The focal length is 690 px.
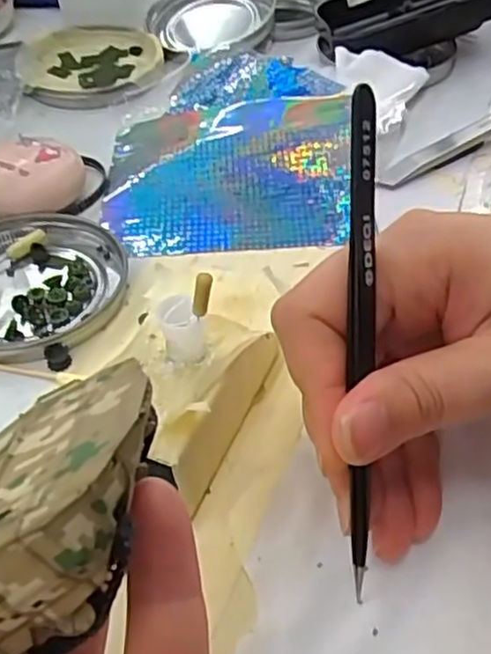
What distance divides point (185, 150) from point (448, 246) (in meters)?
0.200

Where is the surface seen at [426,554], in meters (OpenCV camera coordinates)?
(0.053, 0.067, 0.194)

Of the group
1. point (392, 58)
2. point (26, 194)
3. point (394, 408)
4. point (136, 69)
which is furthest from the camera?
point (136, 69)

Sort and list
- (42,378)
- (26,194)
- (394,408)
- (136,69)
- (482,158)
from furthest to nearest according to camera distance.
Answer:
(136,69) > (482,158) > (26,194) > (42,378) > (394,408)

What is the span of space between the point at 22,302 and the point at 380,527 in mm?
166

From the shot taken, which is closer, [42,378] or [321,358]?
[321,358]

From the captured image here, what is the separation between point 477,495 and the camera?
0.206 meters

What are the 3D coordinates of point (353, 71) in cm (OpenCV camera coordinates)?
(5.7, -13.3, 37.3)

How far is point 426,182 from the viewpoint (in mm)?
327

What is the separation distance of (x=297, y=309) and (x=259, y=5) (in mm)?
338

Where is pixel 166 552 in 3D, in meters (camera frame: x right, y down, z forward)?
(-0.014, 0.041, 0.124)

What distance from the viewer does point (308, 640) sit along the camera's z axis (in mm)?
179

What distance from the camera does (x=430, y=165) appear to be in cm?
33.0

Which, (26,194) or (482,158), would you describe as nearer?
(26,194)

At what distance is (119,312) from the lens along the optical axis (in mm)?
277

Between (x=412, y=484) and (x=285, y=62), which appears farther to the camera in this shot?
(x=285, y=62)

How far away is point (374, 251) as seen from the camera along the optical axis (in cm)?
17.5

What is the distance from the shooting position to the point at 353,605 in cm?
18.6

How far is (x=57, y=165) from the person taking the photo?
0.318m

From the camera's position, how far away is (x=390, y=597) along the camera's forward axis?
18.6 centimetres

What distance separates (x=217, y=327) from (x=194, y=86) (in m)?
0.209

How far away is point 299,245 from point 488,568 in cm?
16.1
